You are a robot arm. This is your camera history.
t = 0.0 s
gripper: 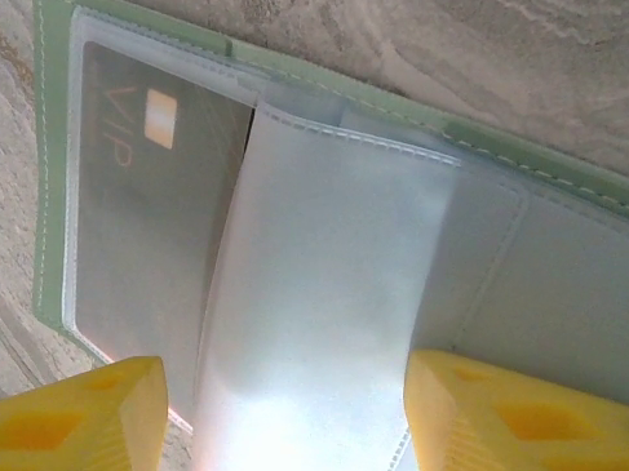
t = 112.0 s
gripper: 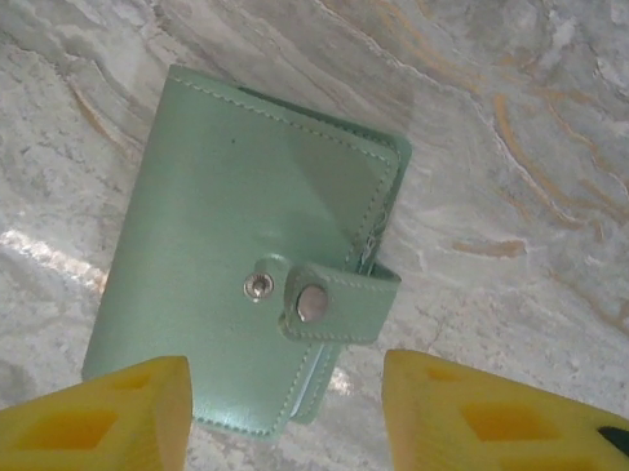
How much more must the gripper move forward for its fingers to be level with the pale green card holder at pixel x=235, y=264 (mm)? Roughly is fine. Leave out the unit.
56
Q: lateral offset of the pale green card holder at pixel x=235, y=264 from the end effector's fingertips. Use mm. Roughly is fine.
left by 15
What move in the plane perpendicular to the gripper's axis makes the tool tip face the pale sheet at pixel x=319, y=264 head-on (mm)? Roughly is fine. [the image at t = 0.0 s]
right by 6 and up by 20
